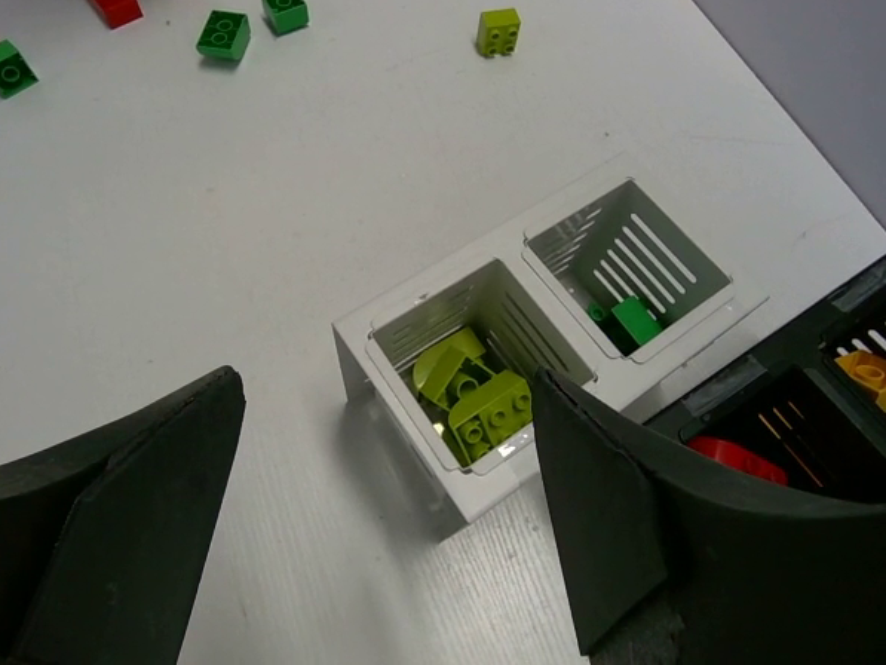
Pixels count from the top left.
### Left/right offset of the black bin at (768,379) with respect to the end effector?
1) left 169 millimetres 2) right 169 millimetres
2) right 169 millimetres

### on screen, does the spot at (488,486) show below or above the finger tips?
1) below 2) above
1) below

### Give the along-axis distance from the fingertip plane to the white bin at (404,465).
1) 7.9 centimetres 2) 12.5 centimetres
1) 7.9 centimetres

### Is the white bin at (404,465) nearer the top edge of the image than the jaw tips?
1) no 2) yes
1) no

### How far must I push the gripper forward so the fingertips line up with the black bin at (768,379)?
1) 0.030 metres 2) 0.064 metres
2) 0.064 metres

